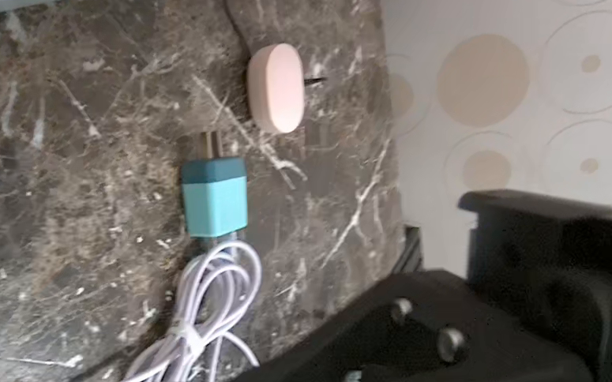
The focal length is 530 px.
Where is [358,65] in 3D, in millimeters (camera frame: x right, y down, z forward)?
(50, -124, 623)

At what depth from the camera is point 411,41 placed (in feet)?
2.489

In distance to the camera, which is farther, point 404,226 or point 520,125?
point 404,226

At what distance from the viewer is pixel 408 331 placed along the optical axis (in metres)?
0.144

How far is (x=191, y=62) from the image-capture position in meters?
0.349

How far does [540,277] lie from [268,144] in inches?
12.71

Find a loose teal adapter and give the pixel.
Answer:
(212, 200)

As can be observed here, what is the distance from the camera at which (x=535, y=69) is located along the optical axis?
72.2 centimetres

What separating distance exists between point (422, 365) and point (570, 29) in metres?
0.648

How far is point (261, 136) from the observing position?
429mm

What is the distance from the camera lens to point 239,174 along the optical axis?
0.343 m

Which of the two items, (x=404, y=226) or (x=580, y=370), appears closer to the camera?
(x=580, y=370)

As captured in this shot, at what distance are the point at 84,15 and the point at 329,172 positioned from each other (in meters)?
0.315

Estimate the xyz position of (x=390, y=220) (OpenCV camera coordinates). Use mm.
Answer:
(101, 39, 715)

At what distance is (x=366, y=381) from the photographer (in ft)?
0.486

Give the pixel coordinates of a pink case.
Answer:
(276,87)

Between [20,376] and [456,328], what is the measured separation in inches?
7.58

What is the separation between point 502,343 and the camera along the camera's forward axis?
12.2 cm

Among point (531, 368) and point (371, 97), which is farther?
point (371, 97)
